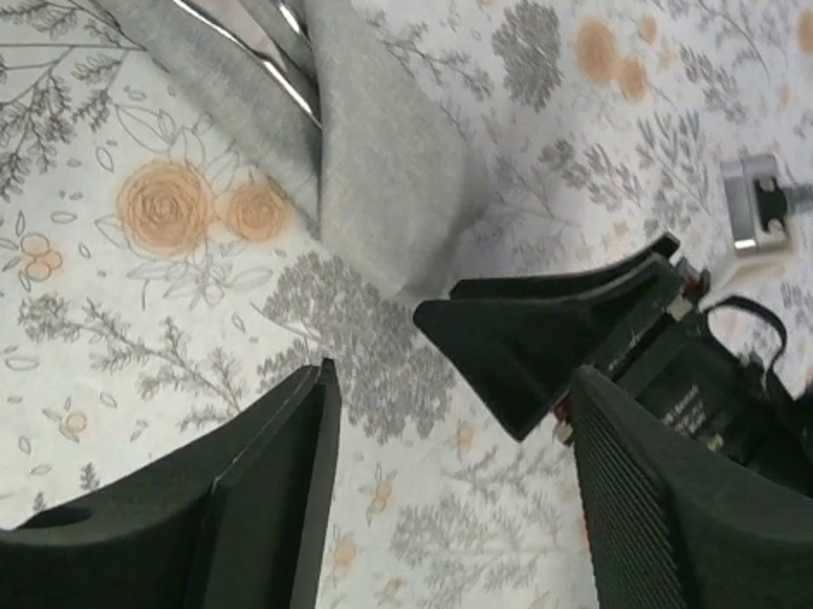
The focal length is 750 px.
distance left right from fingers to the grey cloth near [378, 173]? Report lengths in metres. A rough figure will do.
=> 0.04 m to the left or so.
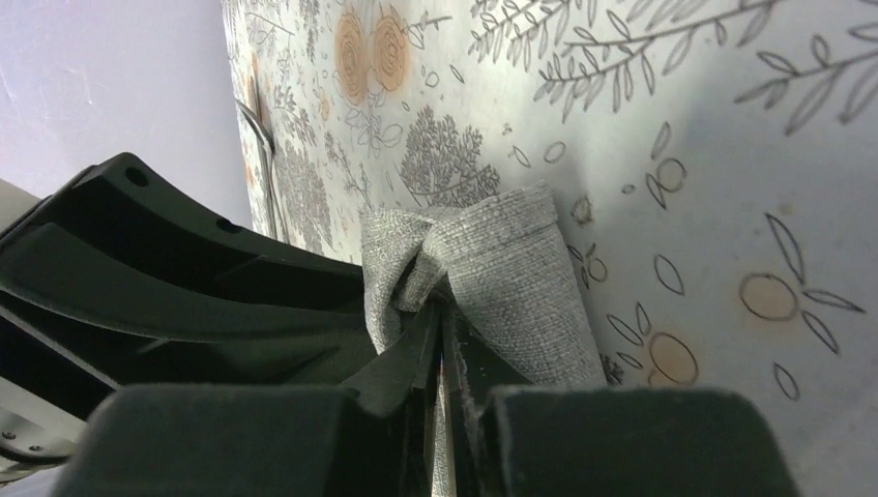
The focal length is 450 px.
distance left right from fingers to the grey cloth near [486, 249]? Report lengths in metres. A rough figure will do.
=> 0.01 m to the right or so.
